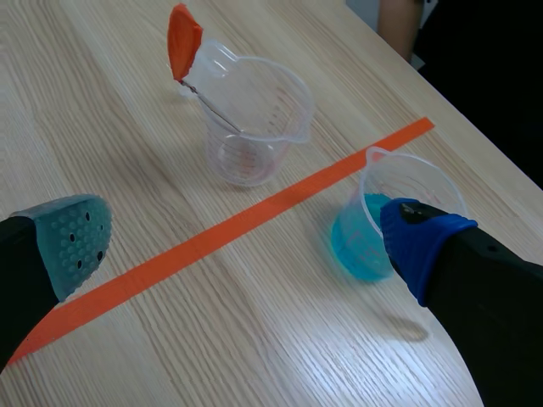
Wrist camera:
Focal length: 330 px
In this photo, of the blue cup at [370, 229] and pixel [144, 189], the one closer to the camera is the blue cup at [370, 229].
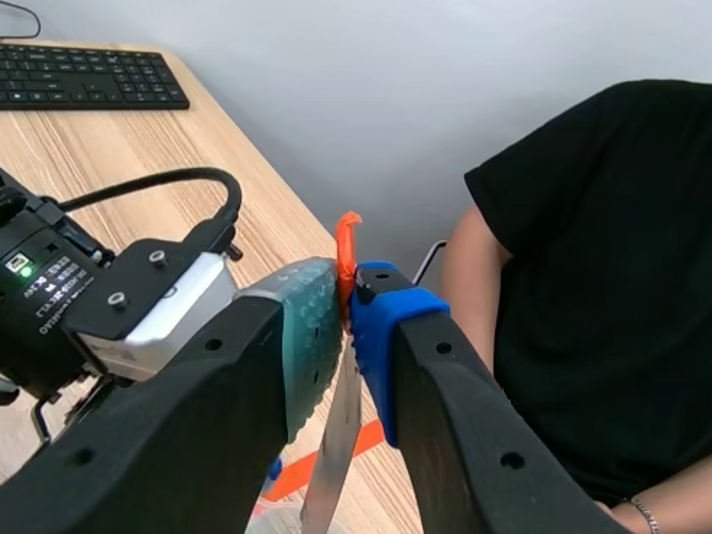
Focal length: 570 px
In this photo, of the keyboard at [60, 75] and pixel [683, 271], the one closer to the camera is pixel [683, 271].
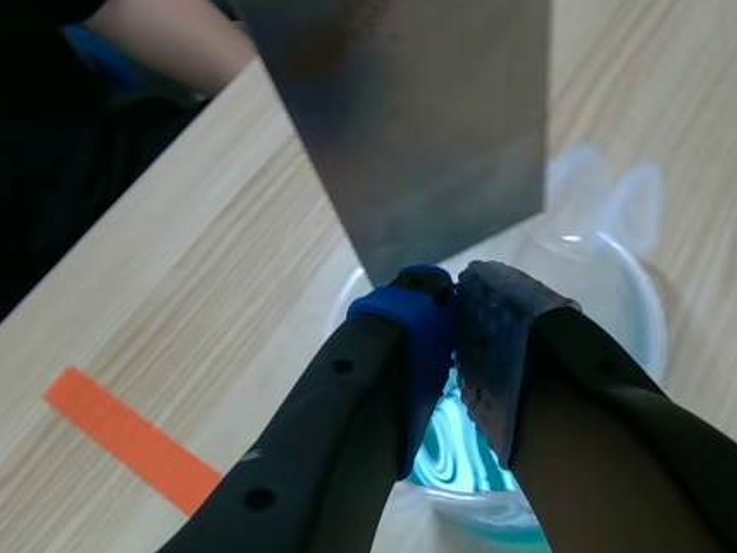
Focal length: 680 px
In this photo, of pixel [508, 97] and the metal plate at [398, 26], the one closer to the camera is the metal plate at [398, 26].
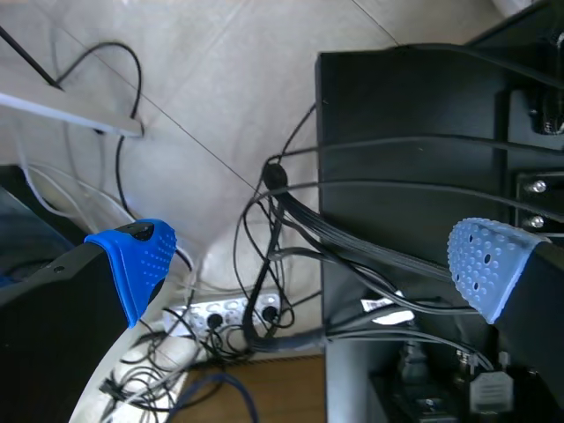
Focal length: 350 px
In this photo, of pixel [84, 114] and pixel [61, 62], the one closer to the camera is pixel [84, 114].
